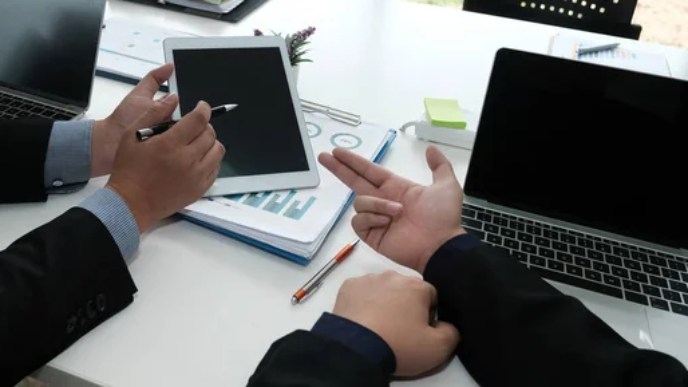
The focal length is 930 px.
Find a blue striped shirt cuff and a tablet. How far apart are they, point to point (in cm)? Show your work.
Blue striped shirt cuff: pixel (68, 157), depth: about 103.6 cm
Tablet: pixel (254, 114), depth: about 108.9 cm
Gap in the image plane: about 21.2 cm
Depth gap = 108.9 - 103.6 = 5.3 cm
Total distance = sqrt(gap in the image plane^2 + depth gap^2) = sqrt(21.2^2 + 5.3^2) = 21.9 cm
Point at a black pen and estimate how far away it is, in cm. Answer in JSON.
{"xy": [172, 123], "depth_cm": 100.4}
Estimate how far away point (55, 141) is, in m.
1.039
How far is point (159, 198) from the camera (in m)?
0.960
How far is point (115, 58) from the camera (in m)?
1.323
